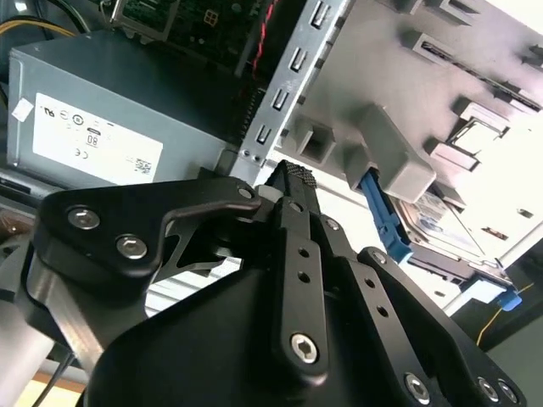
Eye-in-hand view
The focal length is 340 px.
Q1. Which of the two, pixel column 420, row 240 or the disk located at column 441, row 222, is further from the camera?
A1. The disk located at column 441, row 222

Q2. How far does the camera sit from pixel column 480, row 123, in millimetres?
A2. 334 millimetres

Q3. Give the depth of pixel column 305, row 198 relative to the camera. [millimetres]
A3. 138 millimetres

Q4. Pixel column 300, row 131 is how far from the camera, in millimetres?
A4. 344 millimetres

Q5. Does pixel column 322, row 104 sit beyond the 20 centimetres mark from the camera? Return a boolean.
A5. True

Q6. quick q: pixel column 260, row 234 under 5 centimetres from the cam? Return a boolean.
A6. False

